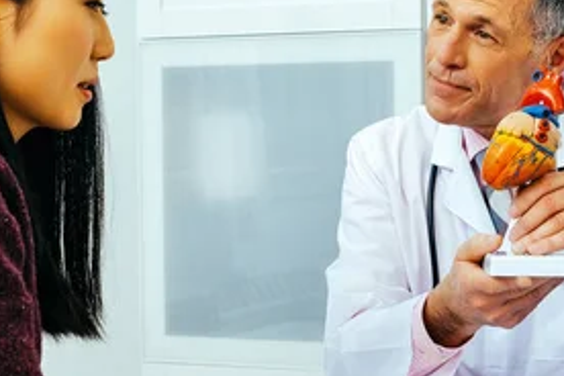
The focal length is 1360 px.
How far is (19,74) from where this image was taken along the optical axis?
123cm

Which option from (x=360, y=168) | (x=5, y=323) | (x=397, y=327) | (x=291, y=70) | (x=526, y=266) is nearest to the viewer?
(x=5, y=323)

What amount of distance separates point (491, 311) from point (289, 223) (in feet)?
4.45

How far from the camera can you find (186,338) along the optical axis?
9.98 ft

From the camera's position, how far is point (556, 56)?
1.99 m

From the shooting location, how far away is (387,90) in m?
2.81

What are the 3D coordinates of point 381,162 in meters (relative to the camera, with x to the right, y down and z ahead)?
(0.15, -0.04, 2.05)

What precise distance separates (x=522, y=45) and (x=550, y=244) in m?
0.54

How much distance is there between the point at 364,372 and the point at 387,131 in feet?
1.63

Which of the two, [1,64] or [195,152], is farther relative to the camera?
[195,152]

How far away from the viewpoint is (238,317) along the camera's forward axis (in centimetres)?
299

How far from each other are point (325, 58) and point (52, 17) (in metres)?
1.66

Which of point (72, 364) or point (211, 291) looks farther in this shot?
point (72, 364)

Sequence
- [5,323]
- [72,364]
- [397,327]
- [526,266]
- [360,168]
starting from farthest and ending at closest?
[72,364], [360,168], [397,327], [526,266], [5,323]

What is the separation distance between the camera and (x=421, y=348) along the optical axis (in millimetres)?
1670

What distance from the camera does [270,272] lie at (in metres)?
2.95

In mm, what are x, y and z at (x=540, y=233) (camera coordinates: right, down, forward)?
(283, 51, 1479)

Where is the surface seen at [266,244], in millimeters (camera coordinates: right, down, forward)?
(-33, 122, 2957)

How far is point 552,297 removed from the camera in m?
1.93

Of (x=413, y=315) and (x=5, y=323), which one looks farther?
(x=413, y=315)

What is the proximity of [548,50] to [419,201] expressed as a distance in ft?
0.96

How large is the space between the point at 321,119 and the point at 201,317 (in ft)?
1.72

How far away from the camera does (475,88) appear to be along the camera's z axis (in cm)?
193
